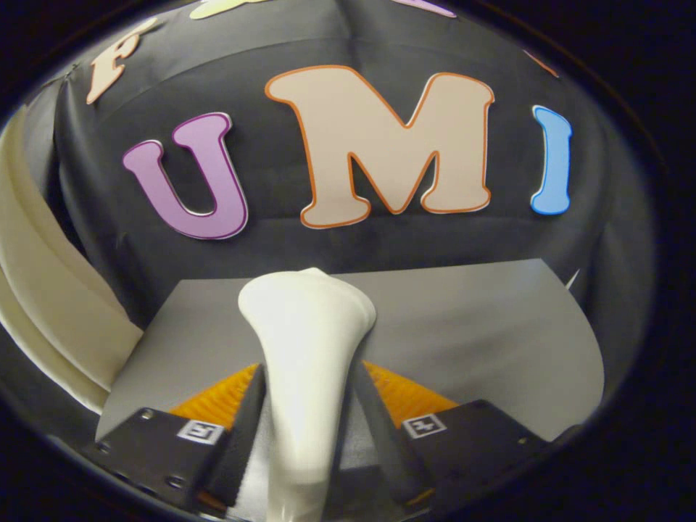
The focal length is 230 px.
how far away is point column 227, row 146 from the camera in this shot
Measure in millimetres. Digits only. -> 269
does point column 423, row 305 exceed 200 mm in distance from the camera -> Yes.
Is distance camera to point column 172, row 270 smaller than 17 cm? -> No.
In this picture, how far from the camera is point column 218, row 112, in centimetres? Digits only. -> 22.7
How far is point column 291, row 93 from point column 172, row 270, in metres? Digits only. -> 0.477
